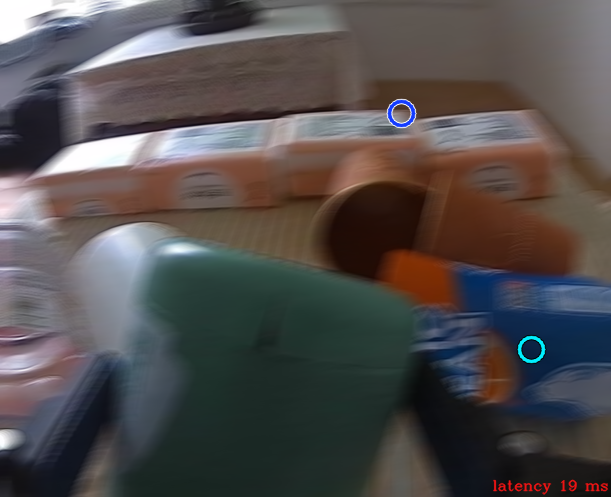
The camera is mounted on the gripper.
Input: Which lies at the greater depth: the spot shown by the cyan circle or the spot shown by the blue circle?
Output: The spot shown by the blue circle
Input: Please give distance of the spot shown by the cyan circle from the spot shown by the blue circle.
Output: About 26.5 centimetres
